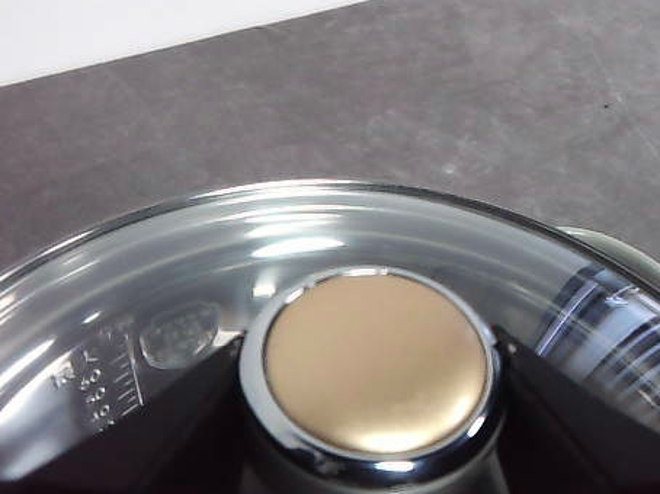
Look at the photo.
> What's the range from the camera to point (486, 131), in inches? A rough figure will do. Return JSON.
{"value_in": 20}
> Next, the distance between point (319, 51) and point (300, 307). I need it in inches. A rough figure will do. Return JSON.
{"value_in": 20}
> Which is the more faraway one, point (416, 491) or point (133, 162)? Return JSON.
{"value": "point (133, 162)"}
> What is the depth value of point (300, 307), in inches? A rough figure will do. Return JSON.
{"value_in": 5}
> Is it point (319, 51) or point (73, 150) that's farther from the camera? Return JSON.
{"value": "point (319, 51)"}
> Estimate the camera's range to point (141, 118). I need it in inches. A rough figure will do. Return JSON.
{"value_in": 20}
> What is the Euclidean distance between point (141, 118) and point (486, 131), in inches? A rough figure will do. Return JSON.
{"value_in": 11}
